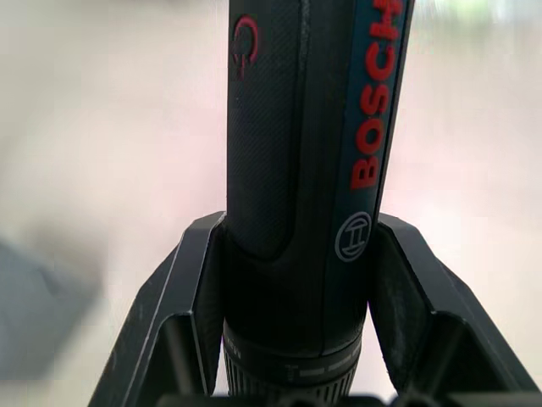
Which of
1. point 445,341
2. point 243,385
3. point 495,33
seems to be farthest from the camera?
point 495,33

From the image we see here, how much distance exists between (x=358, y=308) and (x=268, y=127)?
1.88 inches

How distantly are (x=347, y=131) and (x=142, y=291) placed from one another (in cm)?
4.9

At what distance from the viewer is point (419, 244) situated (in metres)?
0.071

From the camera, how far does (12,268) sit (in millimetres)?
209

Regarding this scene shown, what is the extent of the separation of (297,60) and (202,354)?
0.190 feet

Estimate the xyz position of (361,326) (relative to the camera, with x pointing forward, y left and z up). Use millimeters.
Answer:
(83, -23, -32)

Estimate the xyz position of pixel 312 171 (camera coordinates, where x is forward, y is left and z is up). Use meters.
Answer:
(0.062, -0.008, 0.005)

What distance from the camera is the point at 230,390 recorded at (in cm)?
9.4

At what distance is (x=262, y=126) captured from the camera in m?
0.064

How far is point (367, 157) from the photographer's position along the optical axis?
64mm

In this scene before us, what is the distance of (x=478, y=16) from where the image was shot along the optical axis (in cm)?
30.0

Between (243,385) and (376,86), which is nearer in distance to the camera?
(376,86)

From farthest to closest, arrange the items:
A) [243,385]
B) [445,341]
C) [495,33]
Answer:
1. [495,33]
2. [243,385]
3. [445,341]

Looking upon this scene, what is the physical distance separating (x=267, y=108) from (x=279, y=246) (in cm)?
2.7

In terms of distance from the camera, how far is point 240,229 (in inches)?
2.86

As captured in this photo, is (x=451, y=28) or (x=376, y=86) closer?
(x=376, y=86)

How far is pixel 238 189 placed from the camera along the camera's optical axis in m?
0.071

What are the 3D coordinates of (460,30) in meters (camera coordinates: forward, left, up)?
(0.298, -0.172, 0.154)

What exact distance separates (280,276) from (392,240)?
26 mm

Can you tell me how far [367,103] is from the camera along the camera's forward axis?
6.0 cm

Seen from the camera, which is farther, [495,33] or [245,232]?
[495,33]
